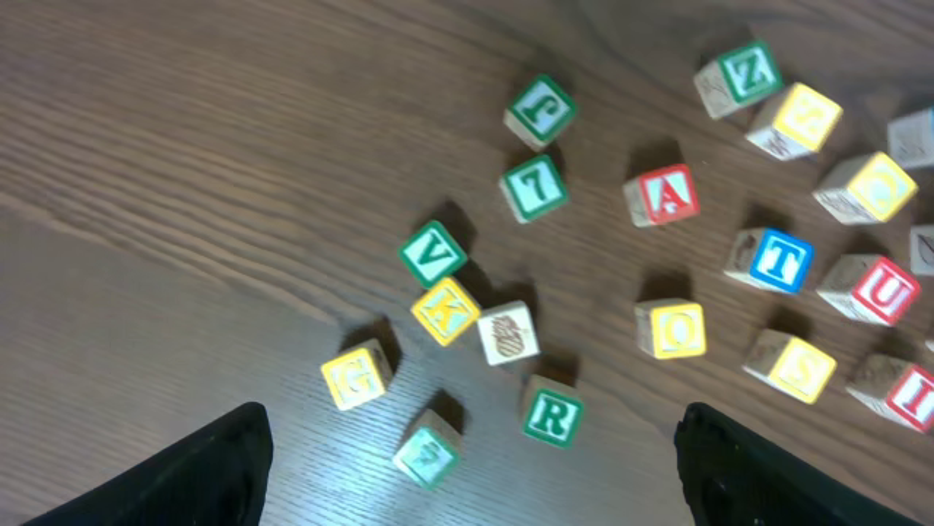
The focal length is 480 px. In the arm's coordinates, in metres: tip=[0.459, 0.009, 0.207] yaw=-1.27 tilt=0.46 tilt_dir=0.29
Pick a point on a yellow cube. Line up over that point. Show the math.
Yellow cube: pixel (445, 311)
Spot straight below the gripper: (465, 323)
Error right in the image ≈ -0.012 m
Error up in the image ≈ 0.007 m
Image right, in the arm's axes = (cos(yaw), sin(yaw)) = (cos(-1.27), sin(-1.27)) = (0.296, -0.955)
Image up, in the arm's axes = (-sin(yaw), cos(yaw)) = (0.955, 0.296)
Move = error right · image right + error up · image up = -0.012 · (0.296, -0.955) + 0.007 · (0.955, 0.296) = (0.003, 0.014) m
Target = tip + move = (0.459, 0.009) + (0.003, 0.014) = (0.462, 0.023) m
Distance to move = √(0.003² + 0.014²) = 0.014 m
Lined up before moving (within 0.02 m)? 0.014 < 0.02, so yes
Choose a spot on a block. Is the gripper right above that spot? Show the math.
Block: pixel (796, 119)
Spot straight below the gripper: (465, 323)
Error right in the image ≈ 0.190 m
Error up in the image ≈ 0.121 m
Image right, in the arm's axes = (cos(yaw), sin(yaw)) = (cos(-1.27), sin(-1.27)) = (0.296, -0.955)
Image up, in the arm's axes = (-sin(yaw), cos(yaw)) = (0.955, 0.296)
Move = error right · image right + error up · image up = 0.190 · (0.296, -0.955) + 0.121 · (0.955, 0.296) = (0.172, -0.146) m
Target = tip + move = (0.459, 0.009) + (0.172, -0.146) = (0.631, -0.137) m
Distance to move = √(0.172² + (-0.146)²) = 0.226 m
Lined up (within 0.02 m)? 0.226 ≥ 0.02, so no
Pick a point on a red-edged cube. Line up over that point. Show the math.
Red-edged cube: pixel (660, 192)
Spot straight below the gripper: (465, 323)
Error right in the image ≈ 0.112 m
Error up in the image ≈ 0.078 m
Image right, in the arm's axes = (cos(yaw), sin(yaw)) = (cos(-1.27), sin(-1.27)) = (0.296, -0.955)
Image up, in the arm's axes = (-sin(yaw), cos(yaw)) = (0.955, 0.296)
Move = error right · image right + error up · image up = 0.112 · (0.296, -0.955) + 0.078 · (0.955, 0.296) = (0.108, -0.084) m
Target = tip + move = (0.459, 0.009) + (0.108, -0.084) = (0.567, -0.075) m
Distance to move = √(0.108² + (-0.084)²) = 0.137 m
Lined up before moving (within 0.02 m)? 0.137 ≥ 0.02, so no
